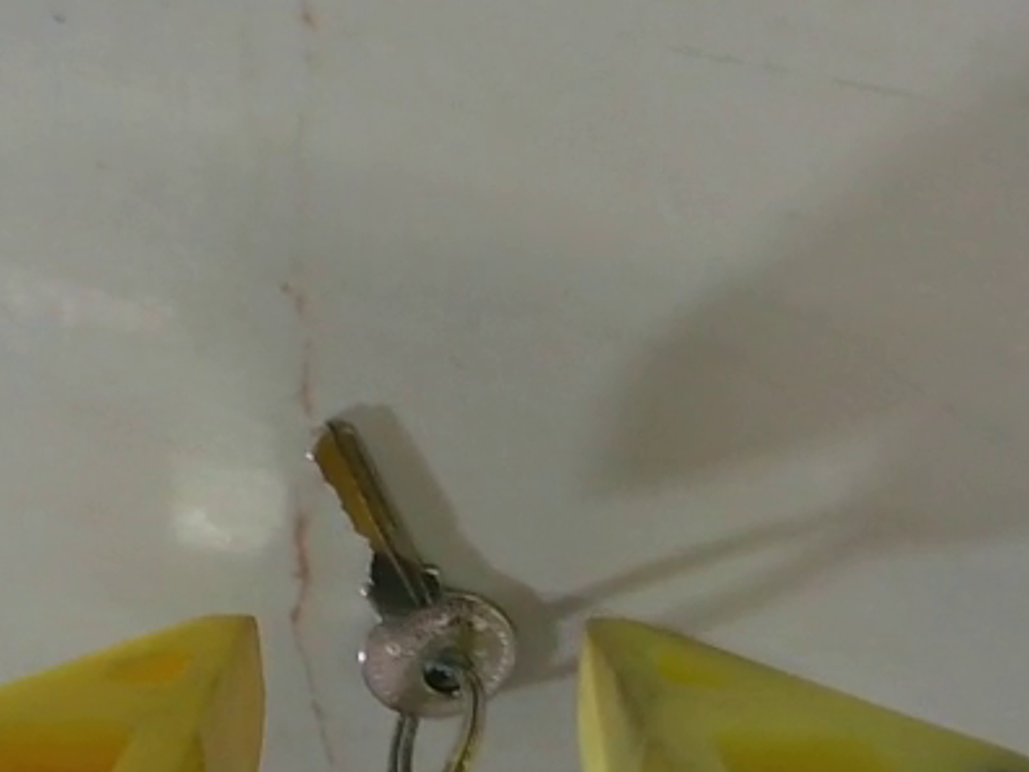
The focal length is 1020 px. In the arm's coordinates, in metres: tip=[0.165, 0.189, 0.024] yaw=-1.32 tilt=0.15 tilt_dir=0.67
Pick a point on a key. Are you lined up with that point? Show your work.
Key: pixel (398, 591)
Going straight down, the gripper lands at: (427, 608)
Error right in the image ≈ -0.003 m
Error up in the image ≈ 0.002 m
Image right, in the arm's axes = (cos(yaw), sin(yaw)) = (cos(-1.32), sin(-1.32)) = (0.248, -0.969)
Image up, in the arm's axes = (-sin(yaw), cos(yaw)) = (0.969, 0.248)
Move = error right × image right + error up × image up = -0.003 × (0.248, -0.969) + 0.002 × (0.969, 0.248) = (0.001, 0.003) m
Target = tip + move = (0.165, 0.189) + (0.001, 0.003) = (0.166, 0.192) m
Distance to move = √(0.001² + 0.003²) = 0.003 m
Lined up (within 0.02 m)? 0.003 < 0.02, so yes
